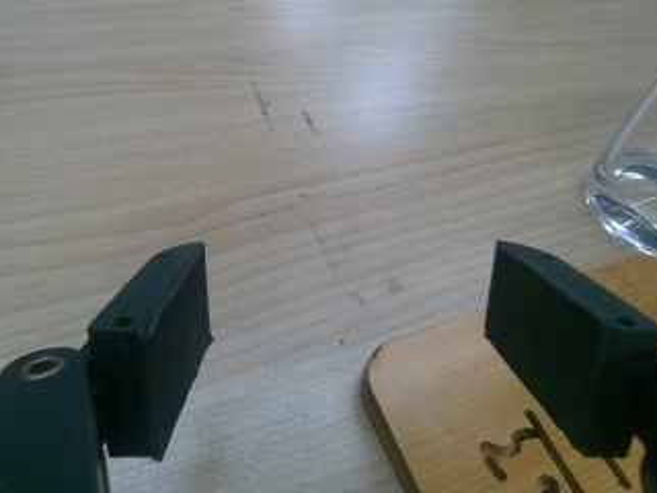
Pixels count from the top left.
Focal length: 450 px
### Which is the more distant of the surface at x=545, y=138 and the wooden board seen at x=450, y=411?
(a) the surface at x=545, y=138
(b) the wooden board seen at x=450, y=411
(a) the surface at x=545, y=138

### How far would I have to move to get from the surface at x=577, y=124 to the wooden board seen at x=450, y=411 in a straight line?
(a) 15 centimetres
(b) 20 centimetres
(b) 20 centimetres

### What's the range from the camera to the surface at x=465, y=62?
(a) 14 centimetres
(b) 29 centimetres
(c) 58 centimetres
(b) 29 centimetres

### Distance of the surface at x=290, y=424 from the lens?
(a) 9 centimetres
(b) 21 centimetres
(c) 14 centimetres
(c) 14 centimetres

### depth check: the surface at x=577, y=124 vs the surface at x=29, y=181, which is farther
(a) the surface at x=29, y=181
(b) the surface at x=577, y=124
(b) the surface at x=577, y=124

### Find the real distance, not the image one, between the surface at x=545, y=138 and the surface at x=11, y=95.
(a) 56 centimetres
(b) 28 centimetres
(b) 28 centimetres

